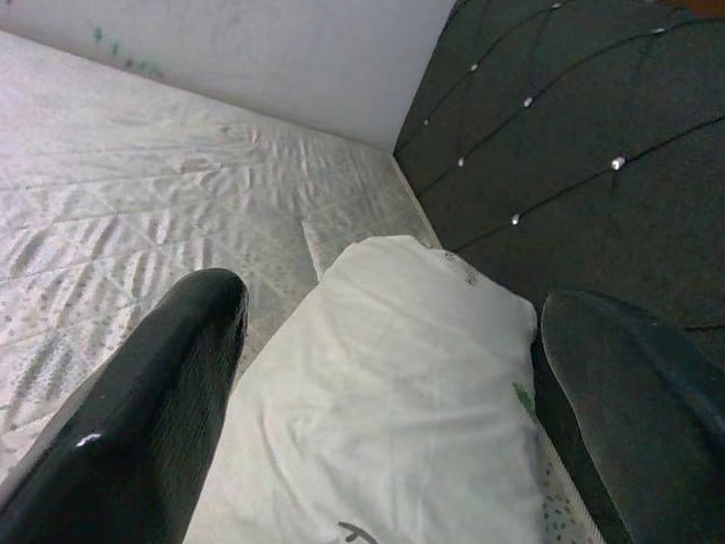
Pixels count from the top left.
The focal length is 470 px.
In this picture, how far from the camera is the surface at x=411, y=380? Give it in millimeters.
Approximately 427 mm

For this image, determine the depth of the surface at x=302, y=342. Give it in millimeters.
Approximately 462 mm

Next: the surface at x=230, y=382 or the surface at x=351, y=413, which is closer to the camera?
The surface at x=230, y=382

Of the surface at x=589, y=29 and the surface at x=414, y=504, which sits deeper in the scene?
The surface at x=589, y=29

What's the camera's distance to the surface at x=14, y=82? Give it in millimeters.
Approximately 909 mm

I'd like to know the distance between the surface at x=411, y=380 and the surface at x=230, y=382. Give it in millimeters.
Approximately 351 mm

